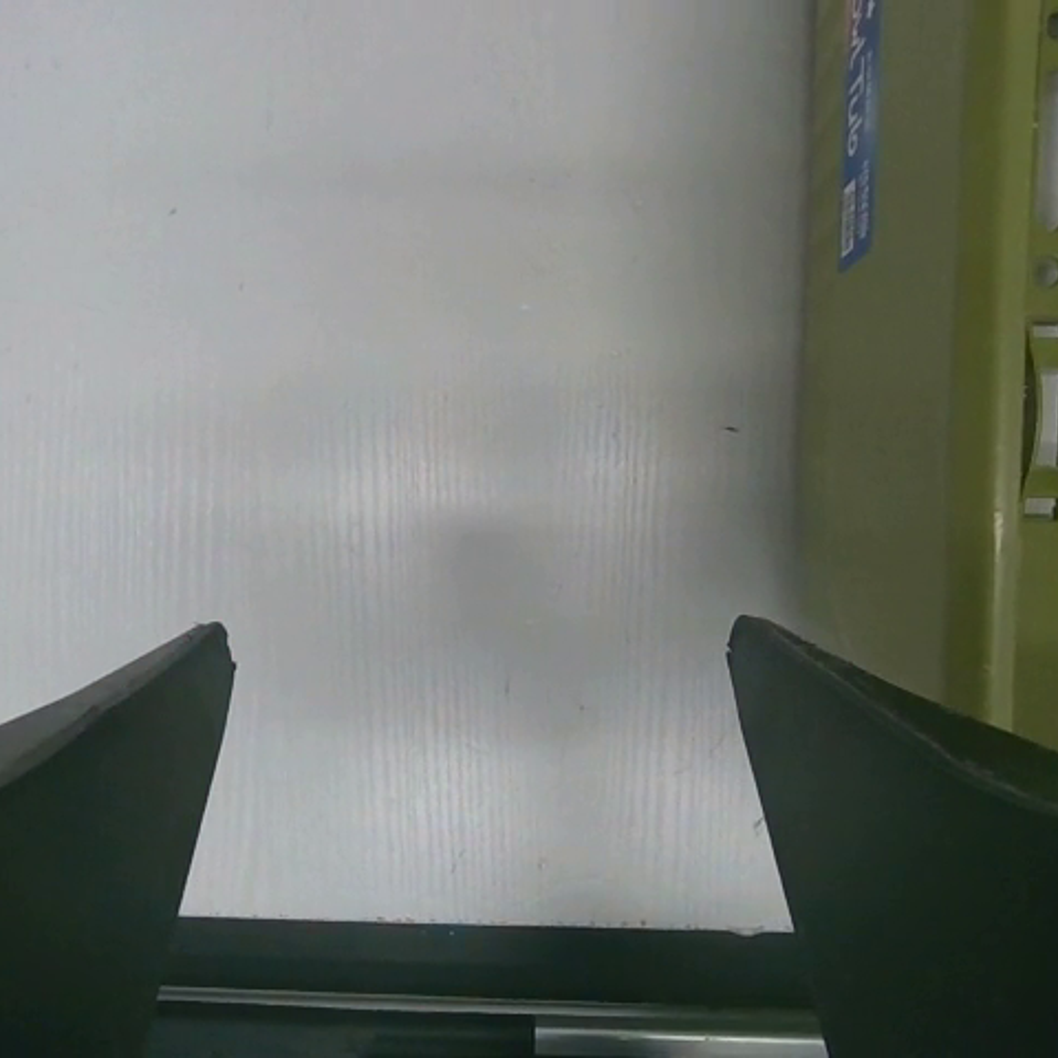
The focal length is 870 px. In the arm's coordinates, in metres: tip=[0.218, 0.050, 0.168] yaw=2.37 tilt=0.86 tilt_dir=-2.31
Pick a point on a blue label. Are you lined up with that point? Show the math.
Blue label: at (856, 133)
Spot straight below the gripper: (500, 571)
Offset right in the image ≈ 0.094 m
Offset up in the image ≈ 0.119 m
Image right, in the arm's axes = (cos(yaw), sin(yaw)) = (cos(2.37), sin(2.37)) = (-0.717, 0.697)
Image up, in the arm's axes = (-sin(yaw), cos(yaw)) = (-0.697, -0.717)
Move = offset right * image right + offset up * image up = 0.094 * (-0.717, 0.697) + 0.119 * (-0.697, -0.717) = (-0.150, -0.020) m
Goal = tip + move = (0.218, 0.050) + (-0.150, -0.020) = (0.068, 0.030) m
Distance to move = sqrt((-0.150)^2 + (-0.020)^2) = 0.151 m
Lined up (within 0.02 m)? 0.151 >= 0.02, so no
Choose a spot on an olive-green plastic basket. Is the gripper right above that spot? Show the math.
Olive-green plastic basket: at (902, 444)
Spot straight below the gripper: (500, 571)
Offset right in the image ≈ 0.084 m
Offset up in the image ≈ 0.036 m
Image right, in the arm's axes = (cos(yaw), sin(yaw)) = (cos(2.37), sin(2.37)) = (-0.717, 0.697)
Image up, in the arm's axes = (-sin(yaw), cos(yaw)) = (-0.697, -0.717)
Move = offset right * image right + offset up * image up = 0.084 * (-0.717, 0.697) + 0.036 * (-0.697, -0.717) = (-0.085, 0.033) m
Goal = tip + move = (0.218, 0.050) + (-0.085, 0.033) = (0.133, 0.083) m
Distance to move = sqrt((-0.085)^2 + 0.033^2) = 0.091 m
Lined up (within 0.02 m)? 0.091 >= 0.02, so no
